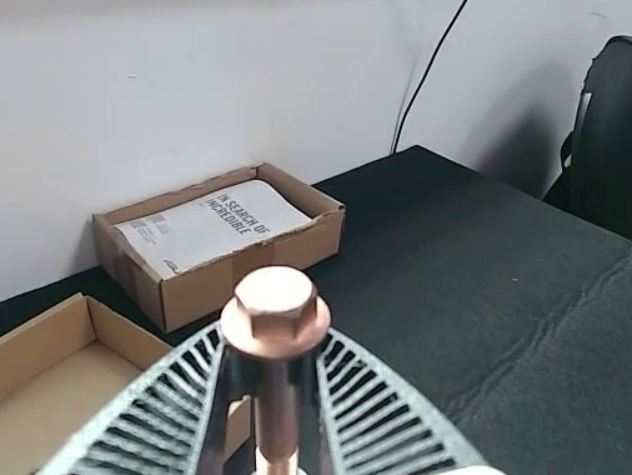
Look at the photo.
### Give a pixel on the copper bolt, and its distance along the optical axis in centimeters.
276,396, 11.9 cm

